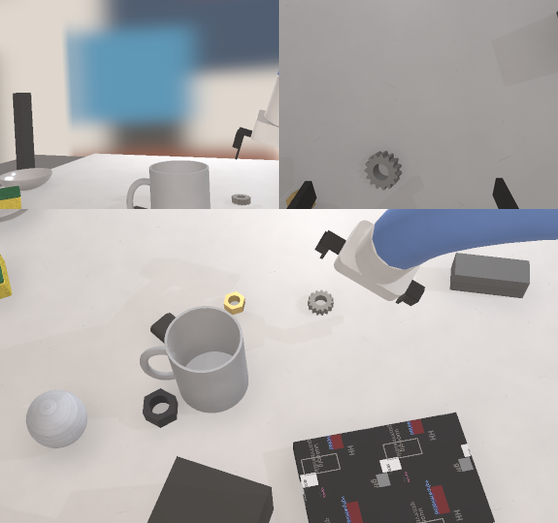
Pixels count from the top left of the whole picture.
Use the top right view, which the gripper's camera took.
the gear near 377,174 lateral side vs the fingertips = Left.
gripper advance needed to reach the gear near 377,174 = 2.3in.
